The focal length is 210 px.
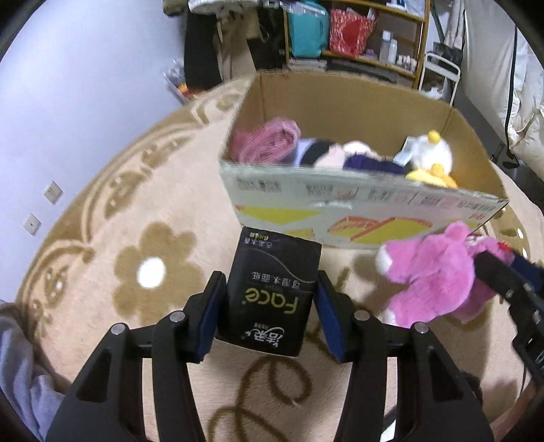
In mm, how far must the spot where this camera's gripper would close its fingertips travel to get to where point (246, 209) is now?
50

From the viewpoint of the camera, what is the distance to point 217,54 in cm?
79.3

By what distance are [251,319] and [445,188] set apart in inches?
5.51

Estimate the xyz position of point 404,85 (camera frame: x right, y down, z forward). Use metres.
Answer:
(0.698, -0.702, 0.739)

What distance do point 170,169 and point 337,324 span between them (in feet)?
0.91

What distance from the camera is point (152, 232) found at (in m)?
0.22

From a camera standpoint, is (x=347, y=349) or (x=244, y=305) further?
(x=244, y=305)

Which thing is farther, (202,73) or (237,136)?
(202,73)

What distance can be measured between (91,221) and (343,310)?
1.165 ft

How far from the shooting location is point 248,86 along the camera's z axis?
15.7cm

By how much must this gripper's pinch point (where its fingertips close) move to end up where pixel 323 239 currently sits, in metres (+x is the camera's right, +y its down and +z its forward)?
(0.048, -0.019, 0.051)

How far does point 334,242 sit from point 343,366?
0.11m

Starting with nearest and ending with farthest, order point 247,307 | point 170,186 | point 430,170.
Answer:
point 247,307 → point 430,170 → point 170,186

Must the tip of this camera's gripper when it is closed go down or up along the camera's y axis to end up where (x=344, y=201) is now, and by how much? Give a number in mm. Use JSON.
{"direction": "up", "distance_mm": 48}

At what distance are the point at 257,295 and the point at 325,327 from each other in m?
0.04

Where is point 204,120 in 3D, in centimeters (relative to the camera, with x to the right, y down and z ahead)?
(-12.6, -19.6, 35.8)

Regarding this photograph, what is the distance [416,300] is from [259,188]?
122 mm

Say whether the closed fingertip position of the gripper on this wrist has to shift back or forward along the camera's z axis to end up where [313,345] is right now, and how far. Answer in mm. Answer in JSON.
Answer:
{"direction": "forward", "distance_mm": 23}

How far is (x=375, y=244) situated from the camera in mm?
182

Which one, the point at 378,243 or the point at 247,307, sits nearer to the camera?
the point at 247,307

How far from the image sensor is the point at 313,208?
138 millimetres

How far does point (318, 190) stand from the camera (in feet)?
0.39

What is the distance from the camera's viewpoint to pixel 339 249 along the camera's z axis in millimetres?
198

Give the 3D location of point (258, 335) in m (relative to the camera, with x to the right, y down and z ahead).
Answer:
(-0.005, 0.058, 0.096)

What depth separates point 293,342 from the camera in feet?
0.32

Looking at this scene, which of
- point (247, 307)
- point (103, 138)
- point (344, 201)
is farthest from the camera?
point (103, 138)

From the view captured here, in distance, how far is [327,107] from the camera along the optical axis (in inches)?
8.10
